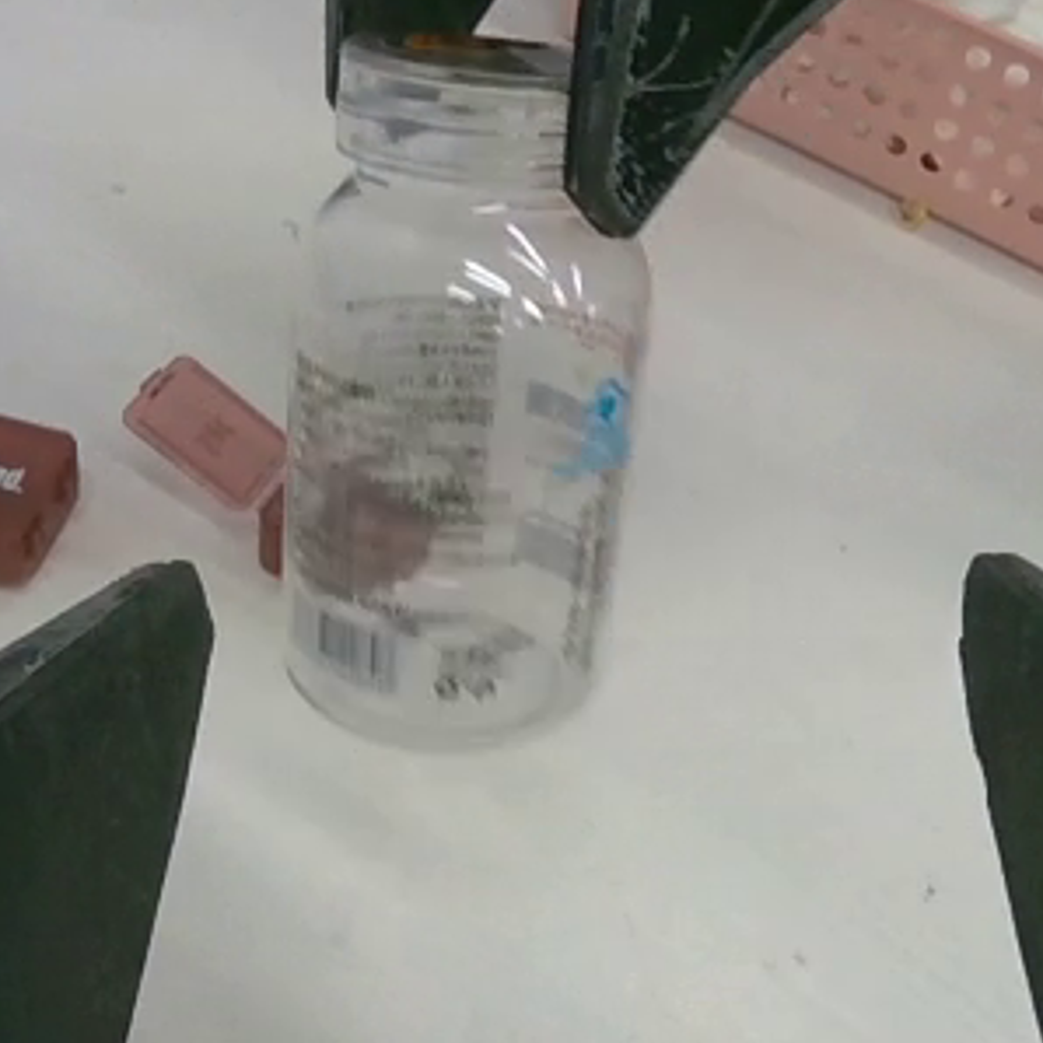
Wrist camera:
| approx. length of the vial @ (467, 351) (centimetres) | 9 |
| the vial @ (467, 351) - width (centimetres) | 4 |
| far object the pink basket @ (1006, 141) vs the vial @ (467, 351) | pink basket |
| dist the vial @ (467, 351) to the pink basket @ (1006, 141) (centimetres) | 37 |
